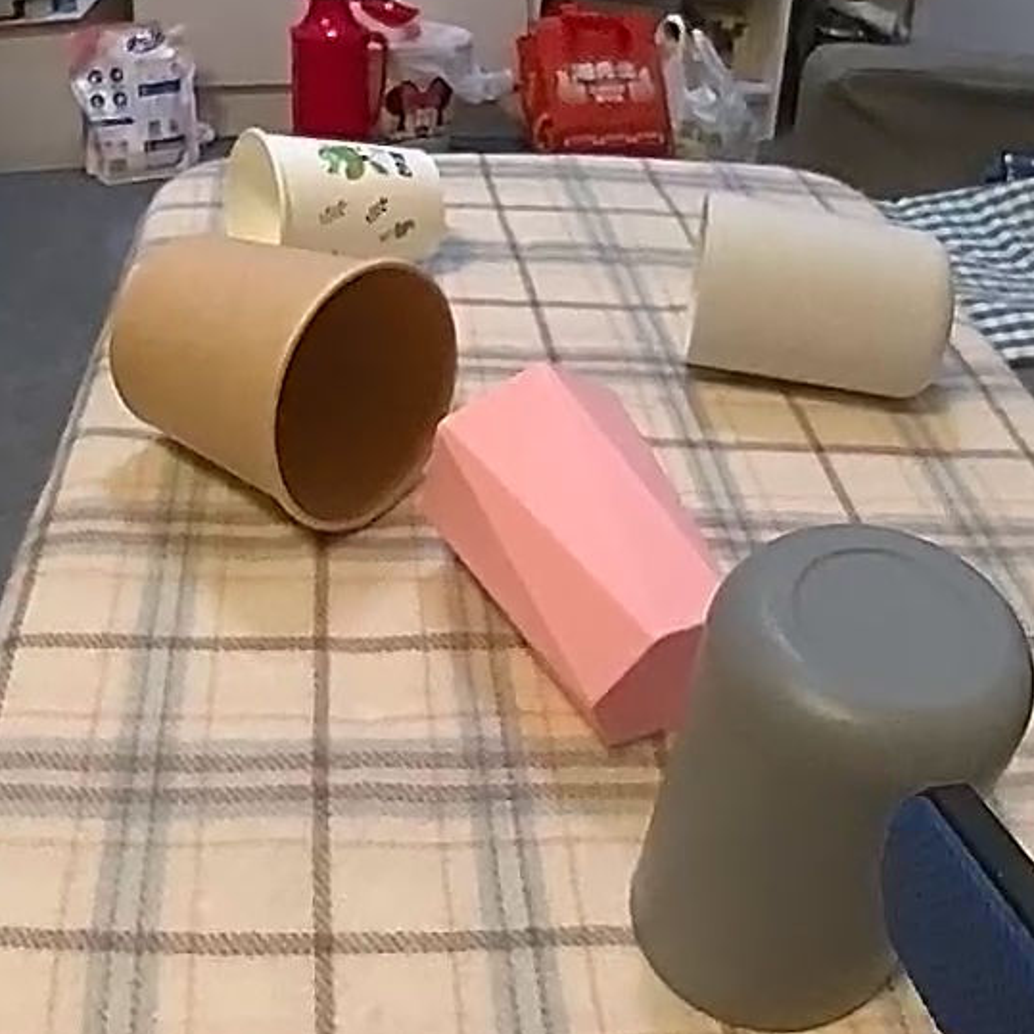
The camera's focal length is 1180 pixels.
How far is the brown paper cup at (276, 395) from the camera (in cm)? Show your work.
Physical size ≈ 7.5 cm
Edges: (264, 494), (296, 250)
Apparent size = √((296 − 264)² + (494 − 250)²) = 246 px
Distance = focal length × physical size ÷ apparent size = 1180 × 7.5 ÷ 246 = 36.0 cm
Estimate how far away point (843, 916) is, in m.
0.214
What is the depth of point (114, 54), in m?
1.842
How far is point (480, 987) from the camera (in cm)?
25.3
